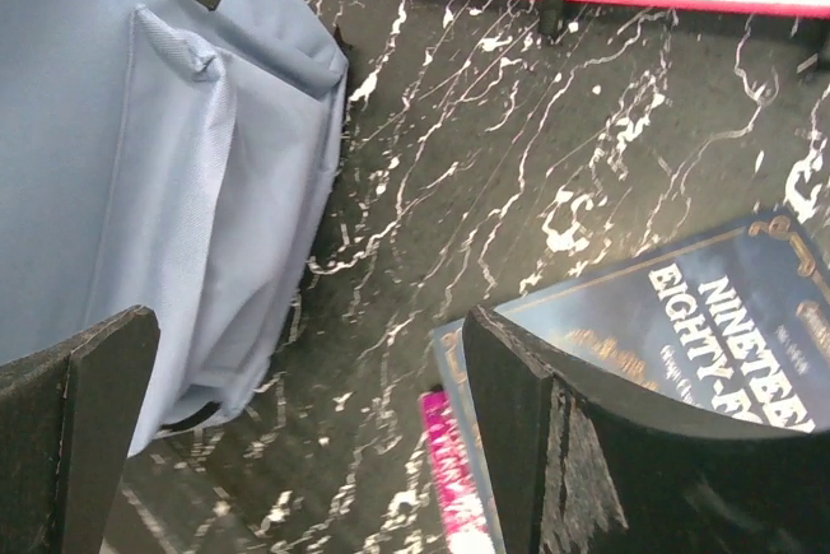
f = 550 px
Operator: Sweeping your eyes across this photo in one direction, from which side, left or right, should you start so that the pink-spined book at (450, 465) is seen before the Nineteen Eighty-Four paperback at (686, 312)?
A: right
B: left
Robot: B
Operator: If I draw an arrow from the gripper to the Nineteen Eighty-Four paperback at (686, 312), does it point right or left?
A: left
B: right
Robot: B
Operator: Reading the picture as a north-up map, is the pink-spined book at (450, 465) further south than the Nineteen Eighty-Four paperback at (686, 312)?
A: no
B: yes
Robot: B
